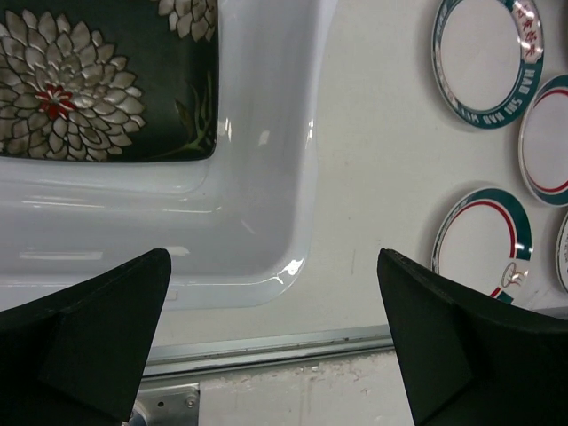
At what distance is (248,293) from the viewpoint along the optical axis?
0.233 metres

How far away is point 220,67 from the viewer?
0.336 metres

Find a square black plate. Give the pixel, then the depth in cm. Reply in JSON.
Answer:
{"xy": [90, 80], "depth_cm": 29.5}

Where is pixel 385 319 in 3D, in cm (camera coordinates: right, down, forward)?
(13.2, 13.5, 46.2)

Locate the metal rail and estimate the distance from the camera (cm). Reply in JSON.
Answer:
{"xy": [267, 349], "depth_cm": 40.4}

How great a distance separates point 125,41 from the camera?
0.297 m

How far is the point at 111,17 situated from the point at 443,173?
0.414 meters

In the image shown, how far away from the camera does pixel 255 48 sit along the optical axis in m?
0.335

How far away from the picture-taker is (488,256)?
51.1cm

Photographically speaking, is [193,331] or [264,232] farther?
[193,331]

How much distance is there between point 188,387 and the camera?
0.368m

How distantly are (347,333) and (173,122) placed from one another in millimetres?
323

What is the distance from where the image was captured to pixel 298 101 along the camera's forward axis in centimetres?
24.0

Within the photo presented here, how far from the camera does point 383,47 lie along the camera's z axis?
0.407 metres

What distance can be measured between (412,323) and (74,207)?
1.021 feet

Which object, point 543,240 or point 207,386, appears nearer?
point 207,386

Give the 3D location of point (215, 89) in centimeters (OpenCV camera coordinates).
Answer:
(-6.6, -12.0, 32.1)

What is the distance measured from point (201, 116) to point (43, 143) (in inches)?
5.19

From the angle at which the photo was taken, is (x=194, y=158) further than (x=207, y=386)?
No
